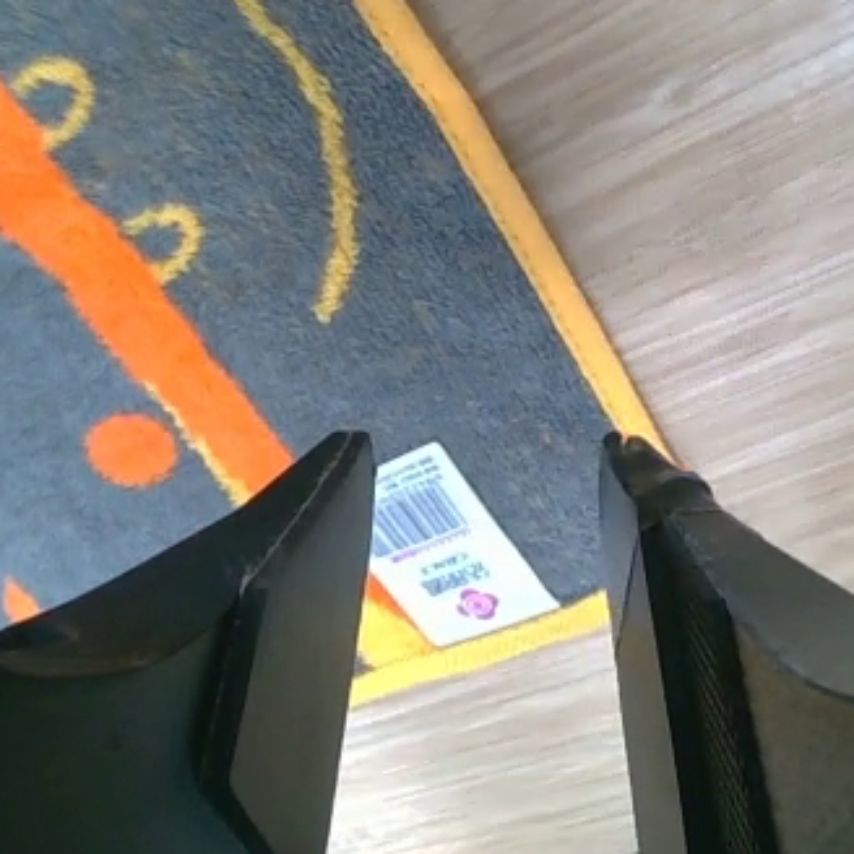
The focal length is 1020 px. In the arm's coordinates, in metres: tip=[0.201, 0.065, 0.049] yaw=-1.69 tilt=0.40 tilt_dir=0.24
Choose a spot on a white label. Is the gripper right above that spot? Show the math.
White label: pixel (441, 558)
Where the gripper would land: (517, 337)
Offset right in the image: about -0.015 m
Offset up in the image: about -0.054 m
Image right, in the arm's axes = (cos(yaw), sin(yaw)) = (cos(-1.69), sin(-1.69)) = (-0.119, -0.993)
Image up, in the arm's axes = (-sin(yaw), cos(yaw)) = (0.993, -0.119)
Move = offset right * image right + offset up * image up = -0.015 * (-0.119, -0.993) + (-0.054) * (0.993, -0.119) = (-0.052, 0.021) m
New position = tip + move = (0.201, 0.065) + (-0.052, 0.021) = (0.149, 0.086) m
Distance to move = sqrt((-0.052)^2 + 0.021^2) = 0.056 m
Lined up (within 0.02 m)? 0.056 >= 0.02, so no
